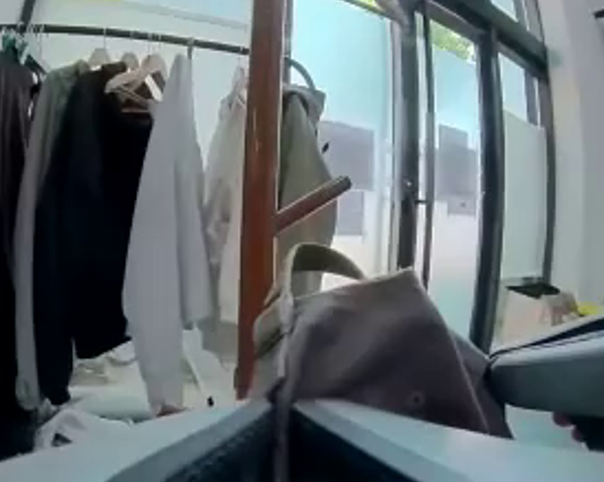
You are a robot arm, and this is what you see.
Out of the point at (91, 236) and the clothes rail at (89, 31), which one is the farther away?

The clothes rail at (89, 31)

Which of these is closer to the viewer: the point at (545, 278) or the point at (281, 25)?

The point at (281, 25)

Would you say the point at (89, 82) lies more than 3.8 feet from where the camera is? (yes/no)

No

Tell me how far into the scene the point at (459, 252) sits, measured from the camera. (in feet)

6.3 feet

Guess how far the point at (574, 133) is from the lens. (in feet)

7.5 feet

